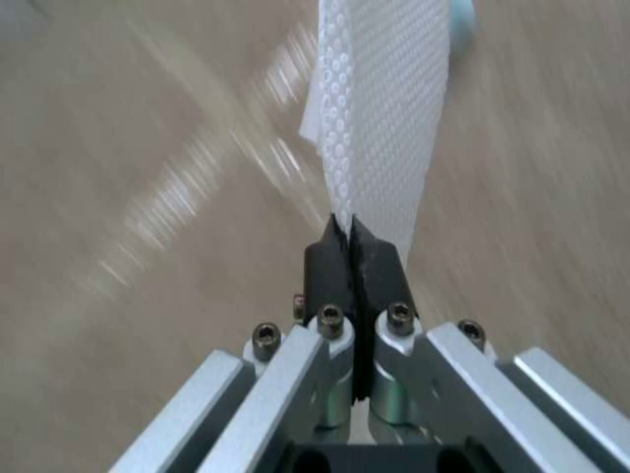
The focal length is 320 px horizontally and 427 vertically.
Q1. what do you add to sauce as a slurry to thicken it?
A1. Cornstarch mixed with cold water

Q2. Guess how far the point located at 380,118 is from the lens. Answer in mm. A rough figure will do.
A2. around 144 mm

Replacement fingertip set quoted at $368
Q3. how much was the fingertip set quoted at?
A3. $368

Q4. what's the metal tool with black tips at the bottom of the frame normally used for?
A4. Gripping and picking things up

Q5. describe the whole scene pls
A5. A silver and black two-finger gripper points up from the bottom of the frame, with a white textured sheet-like piece at its fingertips. Behind it is a plain brownish surface with pale streaks on the left, and a bit of something light blue shows near the top.

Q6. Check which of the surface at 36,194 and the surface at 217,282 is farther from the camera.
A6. the surface at 36,194

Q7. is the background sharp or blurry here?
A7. The background is blurry with streaky motion blur, while the gripper is fairly sharp.

